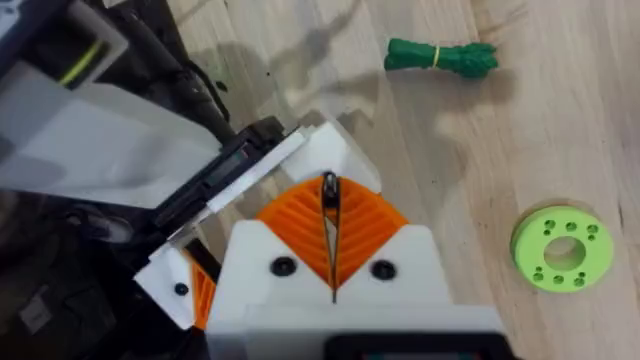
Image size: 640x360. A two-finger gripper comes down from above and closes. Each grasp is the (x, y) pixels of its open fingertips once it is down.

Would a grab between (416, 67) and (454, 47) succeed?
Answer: No

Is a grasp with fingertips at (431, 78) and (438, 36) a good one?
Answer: Yes

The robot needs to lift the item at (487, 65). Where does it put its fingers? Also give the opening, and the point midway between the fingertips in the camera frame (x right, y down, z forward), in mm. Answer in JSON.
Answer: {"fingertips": [[434, 80], [439, 35]], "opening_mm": 42, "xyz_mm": [109, -113, 353]}

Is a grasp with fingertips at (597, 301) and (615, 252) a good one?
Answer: No

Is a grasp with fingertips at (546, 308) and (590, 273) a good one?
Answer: No

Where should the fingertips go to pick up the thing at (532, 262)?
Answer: [[514, 280], [558, 244]]

